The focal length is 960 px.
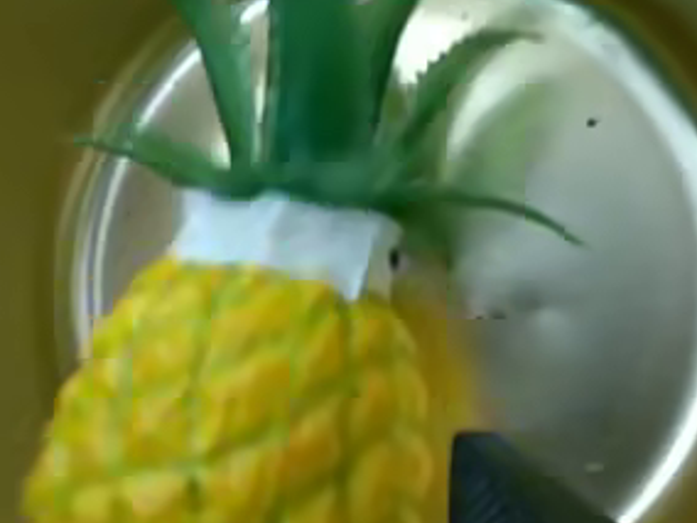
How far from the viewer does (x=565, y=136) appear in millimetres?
180

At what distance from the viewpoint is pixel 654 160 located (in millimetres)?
176

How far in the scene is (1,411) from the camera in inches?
6.97

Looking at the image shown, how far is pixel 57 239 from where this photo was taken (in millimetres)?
192

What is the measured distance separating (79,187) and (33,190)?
0.011m

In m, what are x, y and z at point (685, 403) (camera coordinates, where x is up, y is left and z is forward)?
(-0.025, -0.059, 0.172)

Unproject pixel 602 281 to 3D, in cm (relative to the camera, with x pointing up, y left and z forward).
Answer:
(-0.3, -4.6, 17.7)

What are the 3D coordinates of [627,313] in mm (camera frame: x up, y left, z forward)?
(-9, -50, 176)

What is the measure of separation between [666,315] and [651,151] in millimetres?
30

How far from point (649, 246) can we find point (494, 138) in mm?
35

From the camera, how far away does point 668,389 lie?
17.3 cm

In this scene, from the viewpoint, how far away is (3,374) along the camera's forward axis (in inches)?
7.07

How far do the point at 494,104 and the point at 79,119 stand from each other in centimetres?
8.1

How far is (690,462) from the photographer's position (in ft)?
0.556

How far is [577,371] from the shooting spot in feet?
0.580

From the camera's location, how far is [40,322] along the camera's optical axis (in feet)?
0.621
